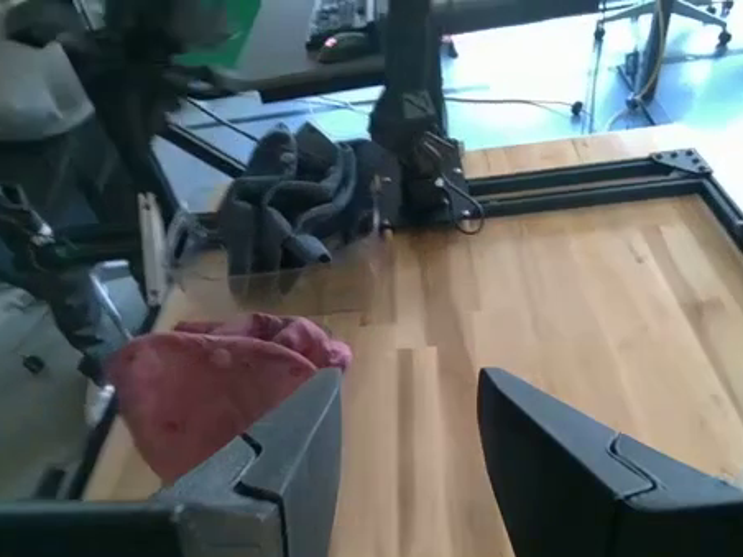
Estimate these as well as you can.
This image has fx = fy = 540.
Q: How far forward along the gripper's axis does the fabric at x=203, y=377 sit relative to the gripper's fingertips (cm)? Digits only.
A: 28.7
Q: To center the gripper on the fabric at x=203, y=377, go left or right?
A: left
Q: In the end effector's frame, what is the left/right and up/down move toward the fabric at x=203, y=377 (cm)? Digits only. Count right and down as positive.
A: (-14.6, 15.8)
